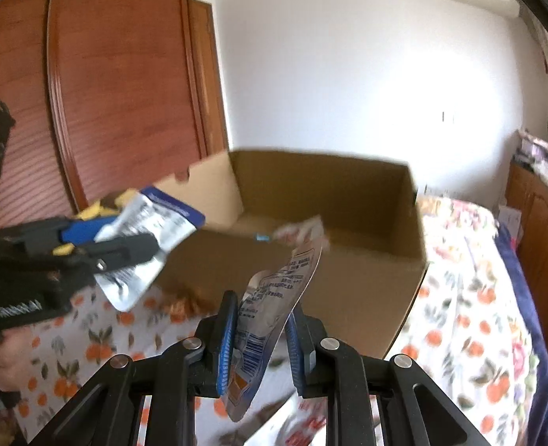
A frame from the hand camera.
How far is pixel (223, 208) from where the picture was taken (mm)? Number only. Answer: 420
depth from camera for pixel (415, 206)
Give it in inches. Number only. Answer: 7.5
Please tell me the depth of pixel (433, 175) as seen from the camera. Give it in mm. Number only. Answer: 1605
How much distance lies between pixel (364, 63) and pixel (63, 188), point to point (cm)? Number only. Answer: 195.8
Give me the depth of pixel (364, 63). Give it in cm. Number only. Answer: 144.1
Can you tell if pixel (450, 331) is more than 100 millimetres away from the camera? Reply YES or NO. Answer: YES
